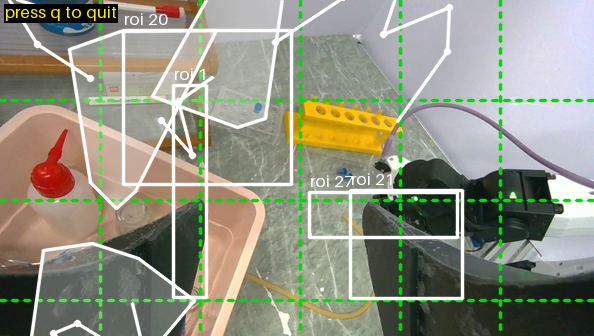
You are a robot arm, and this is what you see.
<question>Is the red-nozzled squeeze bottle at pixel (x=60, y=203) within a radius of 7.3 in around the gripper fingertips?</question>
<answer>No.</answer>
